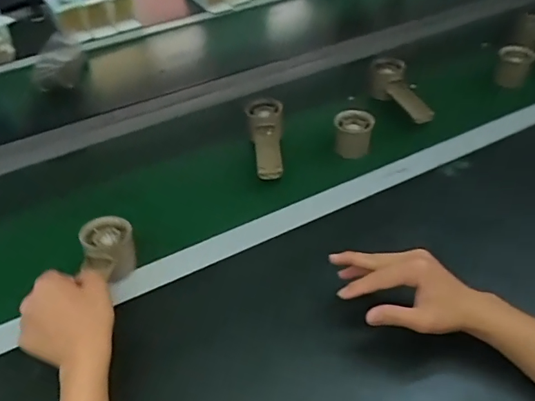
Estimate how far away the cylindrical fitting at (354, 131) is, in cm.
69.5
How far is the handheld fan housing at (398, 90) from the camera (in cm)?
77.3
